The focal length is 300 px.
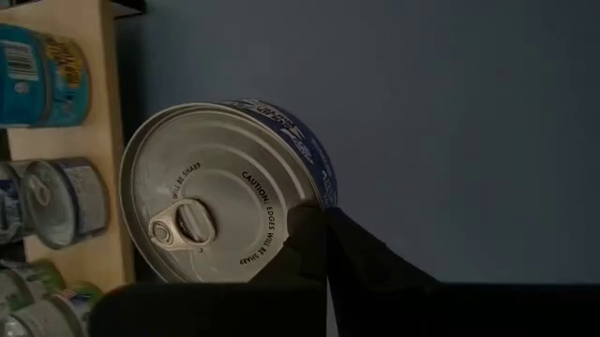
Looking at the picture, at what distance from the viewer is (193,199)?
0.116 m

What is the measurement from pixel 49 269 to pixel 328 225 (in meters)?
0.413

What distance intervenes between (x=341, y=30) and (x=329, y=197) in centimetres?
14.4

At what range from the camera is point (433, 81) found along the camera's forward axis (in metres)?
0.188

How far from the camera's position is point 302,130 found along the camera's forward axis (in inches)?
4.58

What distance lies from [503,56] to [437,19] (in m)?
0.044

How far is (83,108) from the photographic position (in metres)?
0.271

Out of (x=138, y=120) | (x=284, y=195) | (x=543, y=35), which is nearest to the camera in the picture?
(x=284, y=195)

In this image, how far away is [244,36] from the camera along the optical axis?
0.244 m

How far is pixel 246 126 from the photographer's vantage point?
0.337 ft

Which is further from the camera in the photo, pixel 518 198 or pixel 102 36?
pixel 102 36

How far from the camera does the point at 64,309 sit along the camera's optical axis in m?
0.291

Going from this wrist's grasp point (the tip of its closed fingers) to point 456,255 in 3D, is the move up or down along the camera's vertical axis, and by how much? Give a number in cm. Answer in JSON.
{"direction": "down", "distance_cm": 3.6}

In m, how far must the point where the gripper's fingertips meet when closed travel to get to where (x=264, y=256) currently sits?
0.028

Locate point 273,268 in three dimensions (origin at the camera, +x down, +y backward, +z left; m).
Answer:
(0.020, -0.064, 0.006)

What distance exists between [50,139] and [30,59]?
0.113 meters

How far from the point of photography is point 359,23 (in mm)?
203

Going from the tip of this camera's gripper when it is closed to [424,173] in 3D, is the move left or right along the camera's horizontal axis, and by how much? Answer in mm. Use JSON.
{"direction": "right", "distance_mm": 70}

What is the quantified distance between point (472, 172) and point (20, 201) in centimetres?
39.4

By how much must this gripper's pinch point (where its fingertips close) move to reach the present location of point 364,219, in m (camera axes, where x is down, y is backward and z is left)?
(0.016, -0.114, -0.036)

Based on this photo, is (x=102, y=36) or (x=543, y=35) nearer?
(x=543, y=35)

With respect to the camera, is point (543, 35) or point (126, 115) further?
point (126, 115)

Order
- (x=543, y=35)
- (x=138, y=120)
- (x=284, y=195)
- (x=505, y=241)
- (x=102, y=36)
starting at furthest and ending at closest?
(x=138, y=120)
(x=102, y=36)
(x=505, y=241)
(x=543, y=35)
(x=284, y=195)

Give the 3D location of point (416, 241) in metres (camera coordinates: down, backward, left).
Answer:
(0.049, -0.209, -0.079)

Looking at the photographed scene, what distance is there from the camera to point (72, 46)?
26.2cm

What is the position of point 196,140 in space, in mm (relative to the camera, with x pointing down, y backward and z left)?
(-11, -110, 38)

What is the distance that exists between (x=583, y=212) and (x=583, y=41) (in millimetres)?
91
